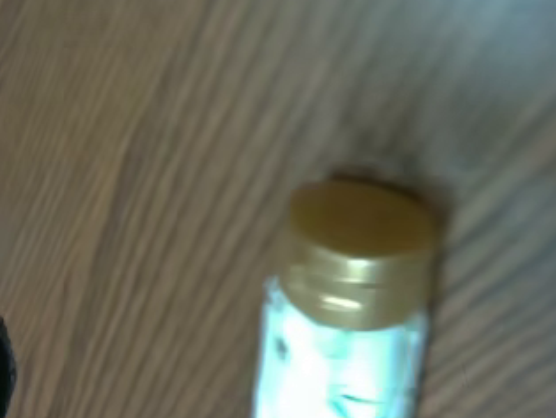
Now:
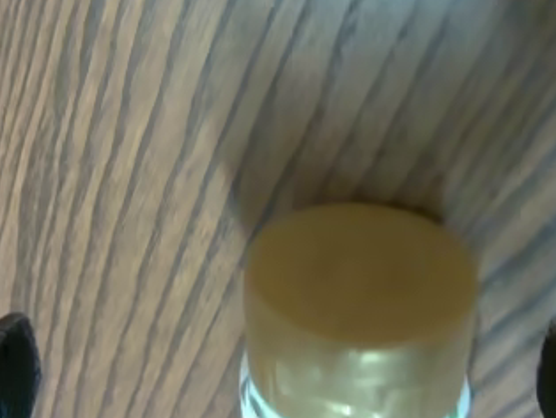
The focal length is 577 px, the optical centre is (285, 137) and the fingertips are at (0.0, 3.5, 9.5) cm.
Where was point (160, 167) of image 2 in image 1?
[229, 147]
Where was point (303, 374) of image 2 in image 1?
[312, 272]
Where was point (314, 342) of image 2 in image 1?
[318, 252]
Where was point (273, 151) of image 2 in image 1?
[313, 140]
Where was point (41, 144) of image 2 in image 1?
[144, 123]
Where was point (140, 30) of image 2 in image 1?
[230, 46]
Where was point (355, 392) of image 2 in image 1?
[343, 287]
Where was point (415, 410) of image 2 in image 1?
[379, 305]
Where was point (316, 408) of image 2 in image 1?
[317, 298]
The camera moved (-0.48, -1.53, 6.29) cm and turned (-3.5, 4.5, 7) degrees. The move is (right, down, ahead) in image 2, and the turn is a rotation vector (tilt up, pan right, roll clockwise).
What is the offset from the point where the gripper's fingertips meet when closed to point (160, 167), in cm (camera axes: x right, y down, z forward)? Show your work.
Match in image 1: (229, 147)
Lens distortion: small
With the camera's turn undone = (229, 147) rotated by (3.5, -4.5, -7) degrees = (182, 121)
Disparity in y = 121 - 167 = -46 px
Pixels from centre = 121 - 137 = -16 px
Depth = (focal length × move down - pixels from centre × move ahead) / disparity = (577 × (-1.53) - (-16) × 6.29) / (-46) = (-882.81 - (-100.64)) / (-46) = -782.17 / (-46) = 17.0 cm
Right of the camera = (x - centre x) × depth / focal length = (160 - 285) × 17.0 / 577 = -3.7 cm
Down from the camera = (y - centre y) × depth / focal length = (167 - 137) × 17.0 / 577 = 0.9 cm
From the fingertips = (right, down, depth) - fingertips = (-3.7, 0.9, 17.0) - (0.0, 3.5, 9.5) = (-3.7, -2.6, 7.5) cm
Between the fingers? no
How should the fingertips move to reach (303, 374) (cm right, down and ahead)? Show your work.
Match in image 1: (312, 272)
Lens distortion: small
With the camera's turn undone = (312, 272) rotated by (3.5, -4.5, -7) degrees = (281, 234)
Disparity in y = 234 - 374 = -140 px
Pixels from centre = 234 - 137 = 97 px
Depth = (focal length × move down - pixels from centre × move ahead) / disparity = (577 × (-1.53) - 97 × 6.29) / (-140) = (-882.81 - 610.13) / (-140) = -1492.94 / (-140) = 10.7 cm
Right of the camera = (x - centre x) × depth / focal length = (303 - 285) × 10.7 / 577 = 0.3 cm
Down from the camera = (y - centre y) × depth / focal length = (374 - 137) × 10.7 / 577 = 4.4 cm
From the fingertips = (right, down, depth) - fingertips = (0.3, 4.4, 10.7) - (0.0, 3.5, 9.5) = (0.3, 0.9, 1.2) cm
Between the fingers? maybe
